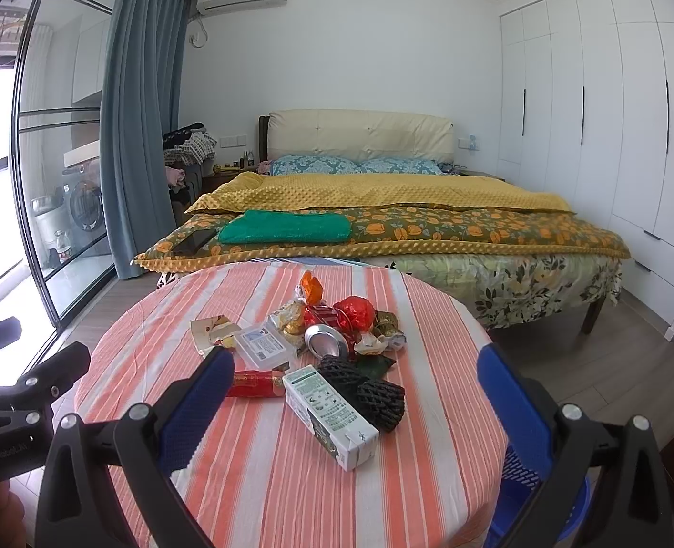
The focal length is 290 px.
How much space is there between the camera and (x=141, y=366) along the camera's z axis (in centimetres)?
36.2

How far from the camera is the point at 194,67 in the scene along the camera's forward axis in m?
1.997

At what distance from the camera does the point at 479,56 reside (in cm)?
208.2

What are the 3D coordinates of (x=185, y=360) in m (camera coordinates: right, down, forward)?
(-0.228, 0.129, 0.385)

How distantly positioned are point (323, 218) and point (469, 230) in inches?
16.54

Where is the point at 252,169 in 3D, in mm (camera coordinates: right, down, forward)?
(-744, -911, 2381)

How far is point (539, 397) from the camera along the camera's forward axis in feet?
0.229

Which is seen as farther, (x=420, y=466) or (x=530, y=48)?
(x=530, y=48)

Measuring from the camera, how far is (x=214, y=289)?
1.887 ft

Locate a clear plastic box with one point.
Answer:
(264,346)

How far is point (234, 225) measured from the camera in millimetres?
744

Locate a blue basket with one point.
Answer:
(515, 501)

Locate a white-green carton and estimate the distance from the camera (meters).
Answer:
(331, 417), 0.262 meters

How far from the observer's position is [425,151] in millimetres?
2346

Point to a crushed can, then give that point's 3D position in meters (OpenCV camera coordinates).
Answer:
(326, 339), at (-0.015, 0.086, 0.379)

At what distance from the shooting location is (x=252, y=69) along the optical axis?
2.089 meters

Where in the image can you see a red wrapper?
(254, 389)

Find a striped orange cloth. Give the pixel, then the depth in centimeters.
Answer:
(283, 479), 23.7 centimeters

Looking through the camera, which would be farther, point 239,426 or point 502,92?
point 502,92

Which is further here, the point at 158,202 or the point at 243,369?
the point at 158,202

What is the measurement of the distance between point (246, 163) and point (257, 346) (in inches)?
96.44

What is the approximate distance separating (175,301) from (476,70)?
3149mm

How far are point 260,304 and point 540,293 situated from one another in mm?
881
